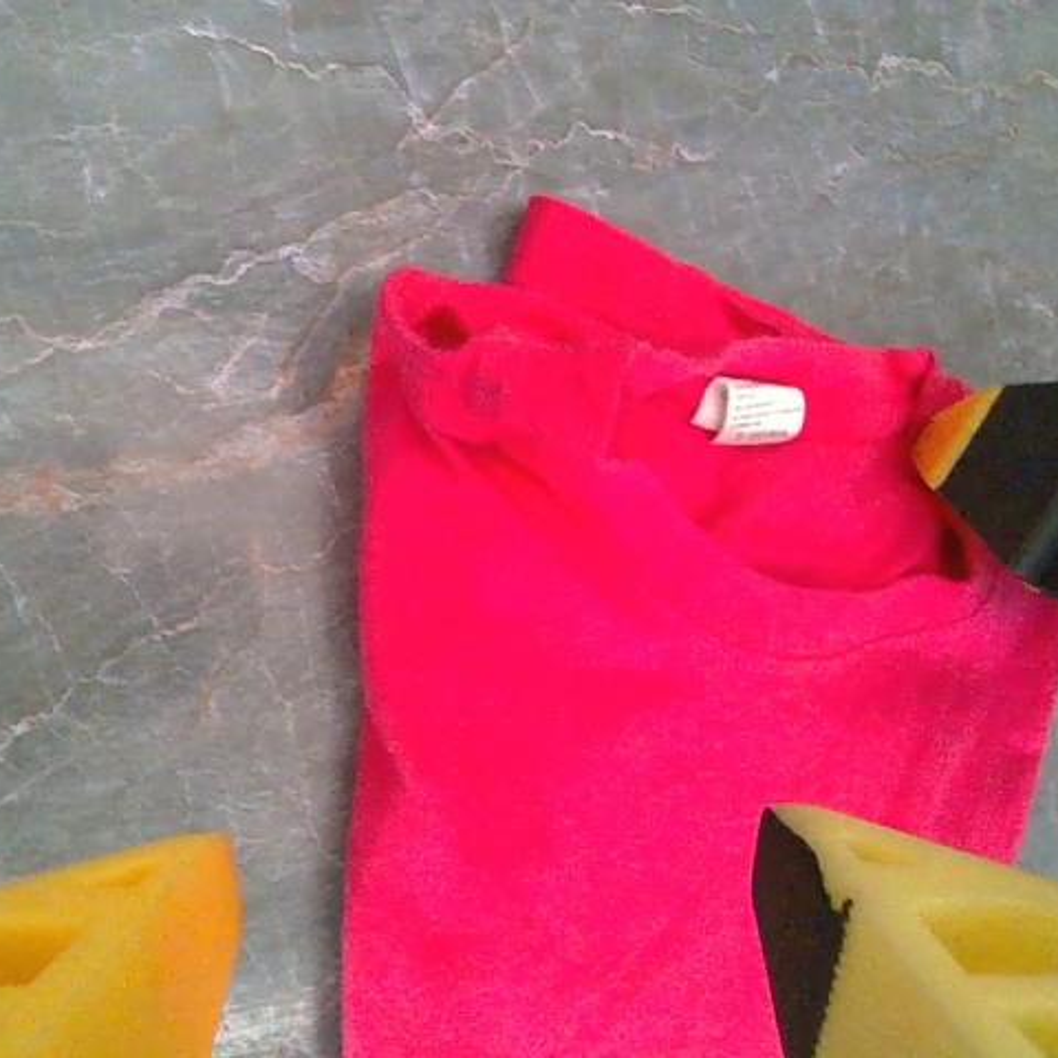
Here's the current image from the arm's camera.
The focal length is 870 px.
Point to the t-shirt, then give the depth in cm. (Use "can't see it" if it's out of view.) column 671, row 730, 23.9 cm
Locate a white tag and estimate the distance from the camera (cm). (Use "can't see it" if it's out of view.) column 752, row 411, 23.1 cm
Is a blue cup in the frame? no
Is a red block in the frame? no
